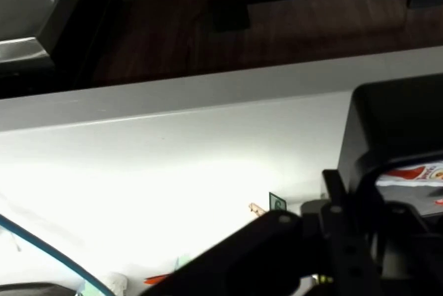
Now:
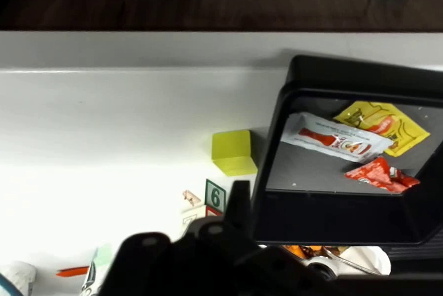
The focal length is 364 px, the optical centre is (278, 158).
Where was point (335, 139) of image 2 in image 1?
moved
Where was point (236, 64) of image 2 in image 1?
[289, 94]
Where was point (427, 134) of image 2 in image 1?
moved
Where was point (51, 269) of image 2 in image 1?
[140, 277]
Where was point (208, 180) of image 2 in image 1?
[270, 193]
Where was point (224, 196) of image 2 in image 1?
[285, 207]
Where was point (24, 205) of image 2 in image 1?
[118, 225]
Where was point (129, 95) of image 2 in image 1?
[202, 129]
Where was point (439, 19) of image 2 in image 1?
out of view
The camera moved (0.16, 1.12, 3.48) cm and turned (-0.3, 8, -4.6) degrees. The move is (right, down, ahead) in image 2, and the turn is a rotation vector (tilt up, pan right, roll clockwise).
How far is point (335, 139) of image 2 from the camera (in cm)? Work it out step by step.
Same point in image 1: it moved, so can't triangulate
Estimated depth ≈ 25.8 cm
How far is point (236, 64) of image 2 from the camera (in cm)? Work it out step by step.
Same point in image 1: (289, 94)
Lens distortion: small
Without the rotation = (289, 94) rotated by (0.3, -8, 4.6) degrees = (243, 91)
Shift in y = 91 - 64 = 27 px
Pixels from centre = 91 - 158 = -67 px
Depth = (focal length × move down - pixels from centre × move ahead) / shift = (364 × 1.12 - (-67) × 3.48) / 27 = (407.68 - (-233.16)) / 27 = 640.84 / 27 = 23.7 cm
